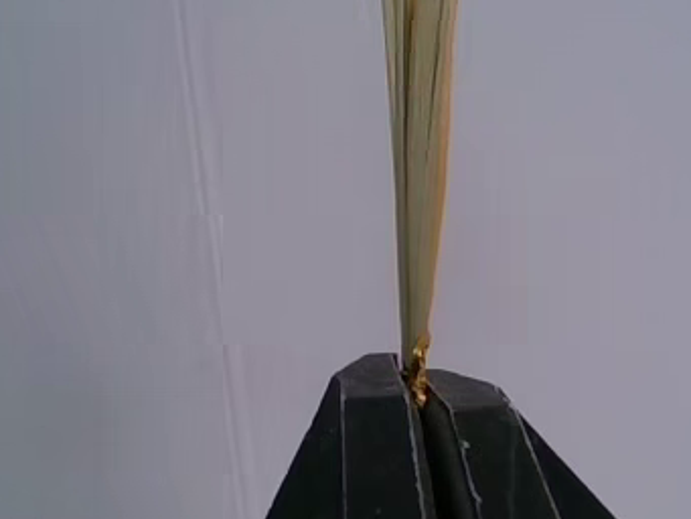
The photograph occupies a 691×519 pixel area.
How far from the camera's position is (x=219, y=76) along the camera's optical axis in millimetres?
656

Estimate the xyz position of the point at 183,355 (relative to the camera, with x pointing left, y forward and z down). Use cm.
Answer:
(14.0, 69.2, 8.4)

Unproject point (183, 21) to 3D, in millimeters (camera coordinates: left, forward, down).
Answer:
(132, 666, -194)

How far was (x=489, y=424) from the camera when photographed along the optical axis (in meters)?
0.076

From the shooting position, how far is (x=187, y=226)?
0.678 m

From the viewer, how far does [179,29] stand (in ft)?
2.189

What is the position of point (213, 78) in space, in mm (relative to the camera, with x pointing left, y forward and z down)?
(106, 659, -146)

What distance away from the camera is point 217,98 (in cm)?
65.8

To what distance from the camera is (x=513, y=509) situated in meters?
0.066

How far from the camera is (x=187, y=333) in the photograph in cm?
68.6

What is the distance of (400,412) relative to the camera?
7.6 cm

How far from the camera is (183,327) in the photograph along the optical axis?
68.6cm
